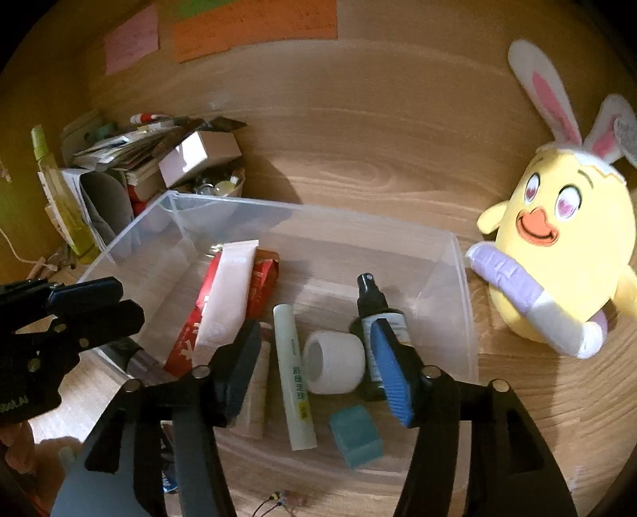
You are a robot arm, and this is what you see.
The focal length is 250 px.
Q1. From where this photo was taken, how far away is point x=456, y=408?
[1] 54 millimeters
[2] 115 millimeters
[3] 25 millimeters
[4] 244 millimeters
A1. 1

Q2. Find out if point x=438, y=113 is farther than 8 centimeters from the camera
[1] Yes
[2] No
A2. 1

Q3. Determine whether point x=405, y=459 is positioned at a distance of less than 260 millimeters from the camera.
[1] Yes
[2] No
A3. 1

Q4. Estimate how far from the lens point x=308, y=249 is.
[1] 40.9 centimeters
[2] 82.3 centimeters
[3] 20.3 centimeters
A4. 3

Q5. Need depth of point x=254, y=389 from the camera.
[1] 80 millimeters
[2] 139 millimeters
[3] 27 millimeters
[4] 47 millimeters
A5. 2

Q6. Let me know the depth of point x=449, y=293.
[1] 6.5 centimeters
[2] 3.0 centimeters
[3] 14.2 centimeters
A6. 3

